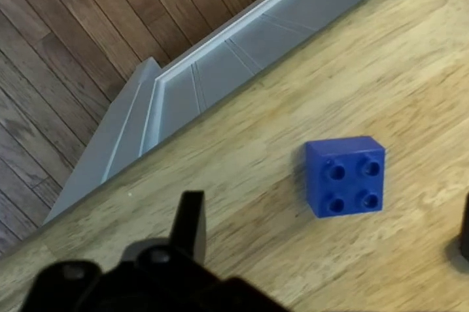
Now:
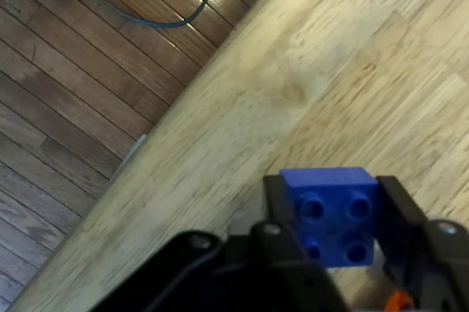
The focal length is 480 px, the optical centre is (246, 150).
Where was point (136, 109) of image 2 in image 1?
[149, 30]
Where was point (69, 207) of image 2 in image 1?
[54, 110]
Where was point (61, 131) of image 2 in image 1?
[67, 30]
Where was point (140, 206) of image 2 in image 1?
[327, 77]
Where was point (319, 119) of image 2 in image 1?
out of view
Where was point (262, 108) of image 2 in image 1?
[467, 14]
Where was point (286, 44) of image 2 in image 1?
out of view
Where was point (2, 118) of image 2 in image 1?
out of view
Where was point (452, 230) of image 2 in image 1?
on the gripper
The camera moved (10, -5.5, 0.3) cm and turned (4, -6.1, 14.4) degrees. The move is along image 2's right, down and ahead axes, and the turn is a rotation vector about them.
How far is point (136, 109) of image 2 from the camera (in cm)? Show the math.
Same point in image 1: (149, 30)
Lens distortion: small
Without the rotation = (149, 30) rotated by (-4, 6.1, -14.4) degrees = (180, 87)
Shift in x = 180 − 136 = 44 px
Pixels from centre = 180 − 246 = -66 px
Depth = (focal length × move right − pixels from centre × move ahead) ÷ shift = (480 × 10 − (-66) × 0.3) ÷ 44 = (4800 − (-19.8)) ÷ 44 = 4819.8 ÷ 44 = 109.5 cm
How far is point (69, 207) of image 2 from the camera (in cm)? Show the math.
Same point in image 1: (54, 110)
Lens distortion: small
Without the rotation = (54, 110) rotated by (-4, 6.1, -14.4) degrees = (111, 185)
Shift in x = 111 − 69 = 42 px
Pixels from centre = 111 − 246 = -135 px
Depth = (focal length × move right − pixels from centre × move ahead) ÷ shift = (480 × 10 − (-135) × 0.3) ÷ 42 = (4800 − (-40.5)) ÷ 42 = 4840.5 ÷ 42 = 115.2 cm
